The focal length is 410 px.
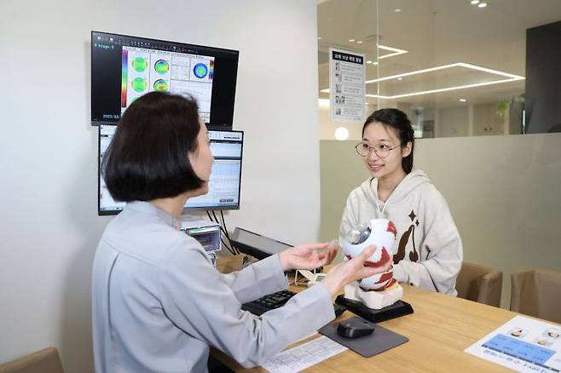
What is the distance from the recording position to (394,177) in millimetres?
1953

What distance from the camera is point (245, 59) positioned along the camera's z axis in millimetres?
2156

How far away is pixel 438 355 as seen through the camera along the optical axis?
1010 mm

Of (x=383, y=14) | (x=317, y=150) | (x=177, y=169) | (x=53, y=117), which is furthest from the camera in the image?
(x=383, y=14)

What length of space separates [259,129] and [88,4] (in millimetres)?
962

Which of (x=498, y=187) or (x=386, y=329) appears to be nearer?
(x=386, y=329)

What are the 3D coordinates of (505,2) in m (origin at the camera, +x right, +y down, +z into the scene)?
(1.41, -1.16, 2.60)

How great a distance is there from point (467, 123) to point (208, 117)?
186cm

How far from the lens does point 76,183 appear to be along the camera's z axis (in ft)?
5.58

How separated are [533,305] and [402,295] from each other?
0.63 metres

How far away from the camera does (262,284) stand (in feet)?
4.12

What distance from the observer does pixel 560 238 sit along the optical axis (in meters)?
2.54

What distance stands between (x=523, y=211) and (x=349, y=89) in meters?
1.37

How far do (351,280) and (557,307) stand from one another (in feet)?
3.47

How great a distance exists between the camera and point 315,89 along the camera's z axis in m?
2.44

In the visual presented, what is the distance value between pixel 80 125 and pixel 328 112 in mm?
1550

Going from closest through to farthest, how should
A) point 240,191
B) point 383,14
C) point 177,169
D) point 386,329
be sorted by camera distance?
point 177,169, point 386,329, point 240,191, point 383,14

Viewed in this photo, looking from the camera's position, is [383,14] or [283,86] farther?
[383,14]

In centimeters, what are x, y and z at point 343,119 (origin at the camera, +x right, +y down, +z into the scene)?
(41, -44, 272)

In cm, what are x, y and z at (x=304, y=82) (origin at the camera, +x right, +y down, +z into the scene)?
(14, -60, 239)

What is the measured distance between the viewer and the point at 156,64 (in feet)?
5.69

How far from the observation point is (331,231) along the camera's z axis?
3.76 m
